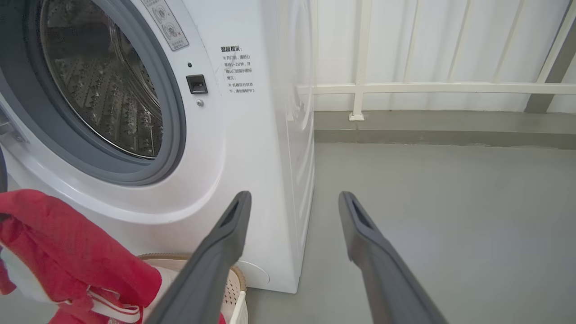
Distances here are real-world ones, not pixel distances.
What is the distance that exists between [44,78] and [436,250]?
0.958 m

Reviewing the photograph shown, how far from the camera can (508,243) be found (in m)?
0.582

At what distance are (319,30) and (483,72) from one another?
31.15 inches

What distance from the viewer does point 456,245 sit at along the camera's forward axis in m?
0.595

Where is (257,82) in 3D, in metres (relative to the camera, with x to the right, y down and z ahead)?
(-0.033, -0.107, 0.240)

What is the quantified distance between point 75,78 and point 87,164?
0.950 ft

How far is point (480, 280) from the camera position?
512 millimetres

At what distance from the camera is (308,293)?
52.7 cm

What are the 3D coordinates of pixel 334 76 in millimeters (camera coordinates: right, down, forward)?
(244, -545, 1149)

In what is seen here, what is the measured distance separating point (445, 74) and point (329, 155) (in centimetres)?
69.9

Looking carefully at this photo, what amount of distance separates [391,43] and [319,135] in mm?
544

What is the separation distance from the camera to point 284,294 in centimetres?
52.7

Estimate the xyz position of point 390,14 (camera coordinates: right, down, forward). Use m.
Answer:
(0.465, -0.754, 0.970)

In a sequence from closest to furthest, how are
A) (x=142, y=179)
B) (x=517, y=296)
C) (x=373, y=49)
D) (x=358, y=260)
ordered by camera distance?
1. (x=358, y=260)
2. (x=142, y=179)
3. (x=517, y=296)
4. (x=373, y=49)

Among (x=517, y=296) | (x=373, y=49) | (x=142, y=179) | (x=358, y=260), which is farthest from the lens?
(x=373, y=49)

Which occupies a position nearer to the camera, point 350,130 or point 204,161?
point 204,161

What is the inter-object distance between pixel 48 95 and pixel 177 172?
30.8 centimetres

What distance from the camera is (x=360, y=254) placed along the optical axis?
81 millimetres

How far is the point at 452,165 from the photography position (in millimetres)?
895

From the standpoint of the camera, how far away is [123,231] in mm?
477

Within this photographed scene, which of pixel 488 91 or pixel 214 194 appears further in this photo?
pixel 488 91

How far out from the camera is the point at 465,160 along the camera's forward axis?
91.7cm
